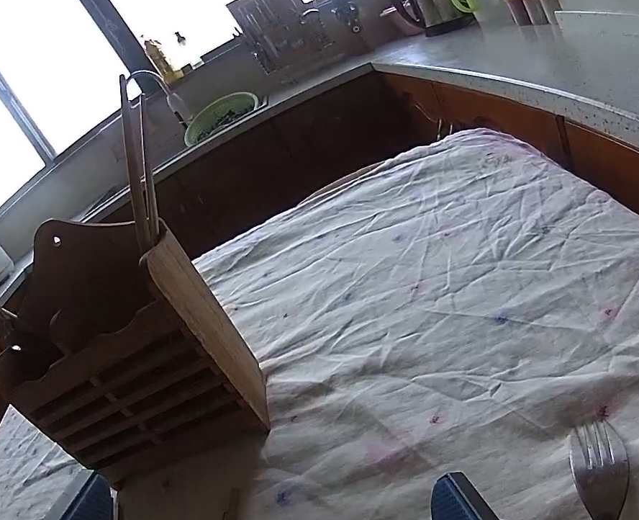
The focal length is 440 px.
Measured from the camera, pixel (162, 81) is one hundred sixty centimetres away.
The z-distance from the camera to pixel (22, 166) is one hundred ninety centimetres.
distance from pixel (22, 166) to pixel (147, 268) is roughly two hundred twenty-seven centimetres
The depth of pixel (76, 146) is one hundred eighty-seven centimetres.
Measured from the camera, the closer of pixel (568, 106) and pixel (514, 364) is pixel (514, 364).
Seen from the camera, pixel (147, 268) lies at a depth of twenty-two centimetres.
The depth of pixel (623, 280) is twenty-three centimetres.
